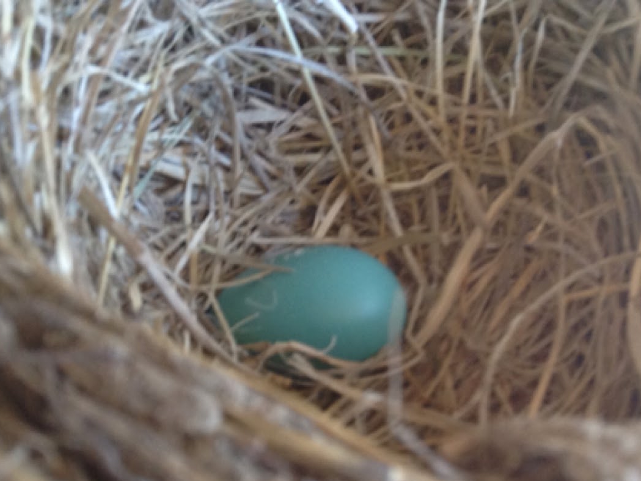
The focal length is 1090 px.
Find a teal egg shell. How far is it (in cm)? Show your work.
Position in the image: (319, 304)
Edges: (219, 302), (406, 304)
Span in pixels = √((406 − 219)² + (304 − 302)²) = 187 px
Actual span ≈ 2.8 cm
Depth = focal length × actual span / span in pixels = 1090 × 2.8 / 187 = 16.3 cm
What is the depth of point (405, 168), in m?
0.18
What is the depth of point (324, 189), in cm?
18.0
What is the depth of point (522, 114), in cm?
17.0
